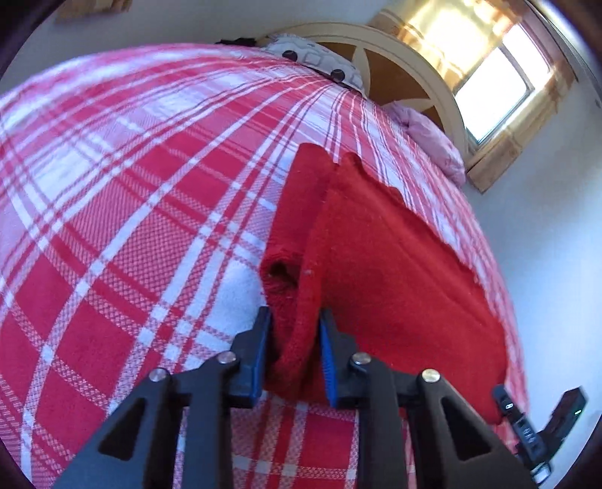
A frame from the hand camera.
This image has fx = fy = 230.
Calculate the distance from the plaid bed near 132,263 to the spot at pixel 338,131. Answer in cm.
That's roughly 37.2 centimetres.
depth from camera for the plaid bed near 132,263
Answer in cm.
9.6 centimetres or so.
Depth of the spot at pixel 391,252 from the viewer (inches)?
I'd say 6.8 inches.
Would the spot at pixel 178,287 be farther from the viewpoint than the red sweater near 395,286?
No
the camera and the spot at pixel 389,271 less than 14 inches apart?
Yes
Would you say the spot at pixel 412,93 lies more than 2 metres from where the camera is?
No
